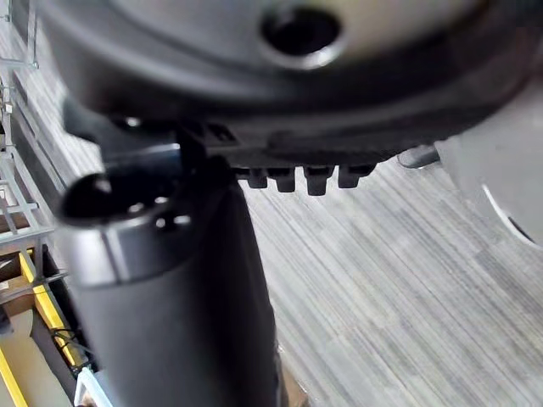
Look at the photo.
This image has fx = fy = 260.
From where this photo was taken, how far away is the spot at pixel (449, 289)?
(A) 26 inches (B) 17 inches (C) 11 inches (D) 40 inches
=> (A)
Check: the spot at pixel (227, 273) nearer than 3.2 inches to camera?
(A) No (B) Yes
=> (B)
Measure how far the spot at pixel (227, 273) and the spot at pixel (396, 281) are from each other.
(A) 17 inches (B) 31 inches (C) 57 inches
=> (B)
